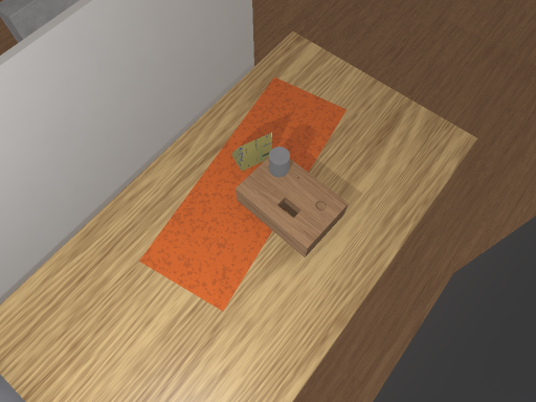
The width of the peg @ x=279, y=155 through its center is 47 mm.
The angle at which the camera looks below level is 64 degrees.
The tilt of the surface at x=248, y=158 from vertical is 0 degrees.
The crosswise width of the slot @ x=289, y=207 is 26 mm.
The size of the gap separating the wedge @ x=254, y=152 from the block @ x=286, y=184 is 19 mm.
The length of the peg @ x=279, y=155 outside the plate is 56 mm.
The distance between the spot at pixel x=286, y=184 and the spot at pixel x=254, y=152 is 115 mm.
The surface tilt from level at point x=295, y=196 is 1 degree.
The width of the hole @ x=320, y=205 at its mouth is 24 mm.
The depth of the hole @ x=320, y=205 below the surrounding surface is 7 mm.
